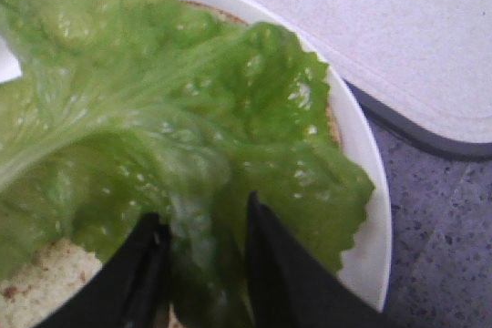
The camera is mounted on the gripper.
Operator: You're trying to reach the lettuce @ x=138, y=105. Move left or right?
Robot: left
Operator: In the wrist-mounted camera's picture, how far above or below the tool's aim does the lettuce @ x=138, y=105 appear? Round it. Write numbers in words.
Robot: up: three centimetres
